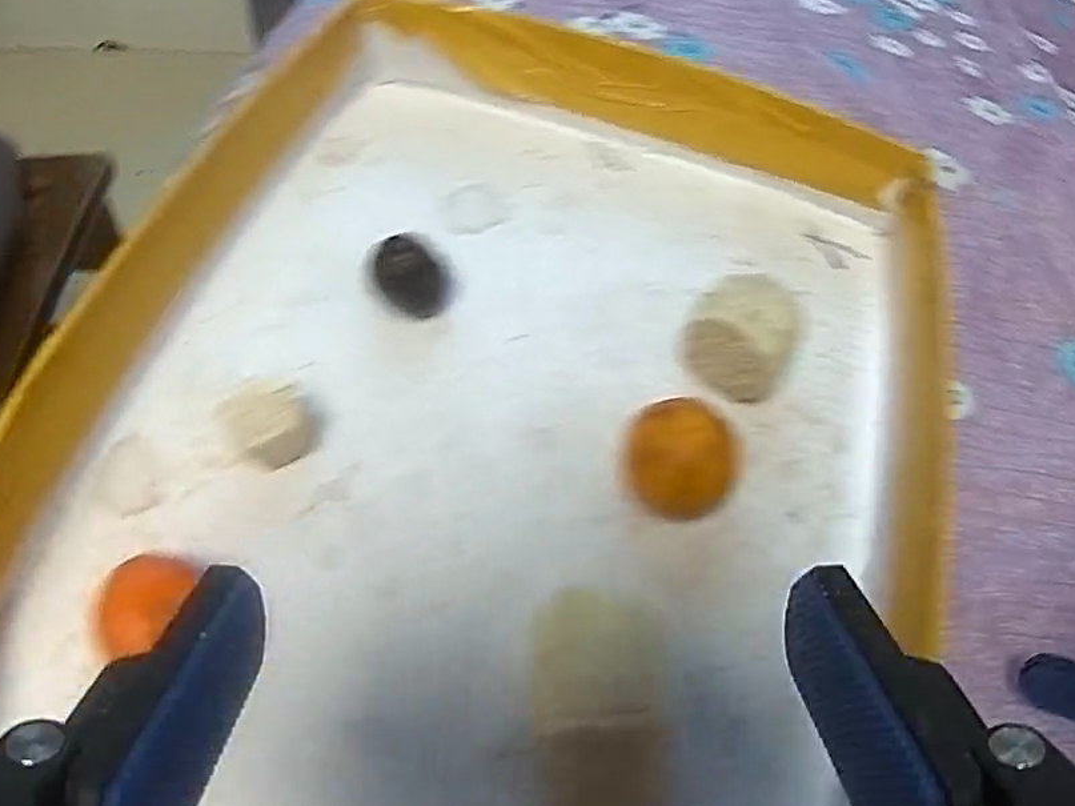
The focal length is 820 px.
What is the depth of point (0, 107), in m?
1.46
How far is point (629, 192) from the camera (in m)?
0.29
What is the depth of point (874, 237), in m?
0.29
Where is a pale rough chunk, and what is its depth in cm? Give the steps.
Position in the image: (745, 324)
Edge pixels: (694, 310), (790, 358)
Span in pixels = sqrt((790 - 694)^2 + (358 - 310)^2) = 107 px
Real span: about 3.2 cm
Distance = focal length * real span / span in pixels = 820 * 3.2 / 107 = 24.5 cm
